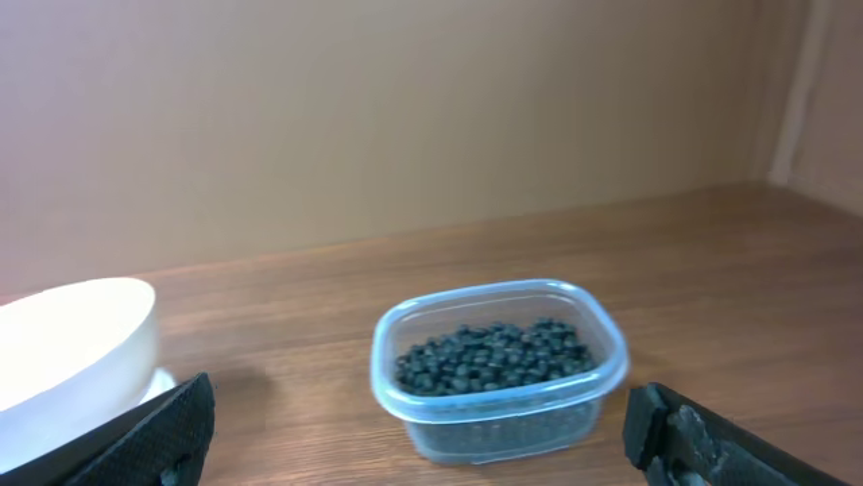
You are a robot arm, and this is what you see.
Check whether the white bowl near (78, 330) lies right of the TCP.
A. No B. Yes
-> A
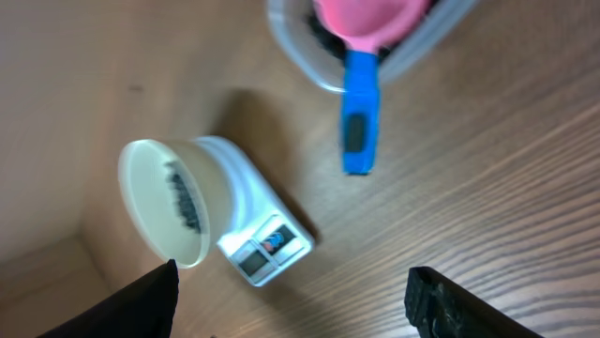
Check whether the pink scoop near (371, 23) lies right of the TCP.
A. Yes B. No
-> A
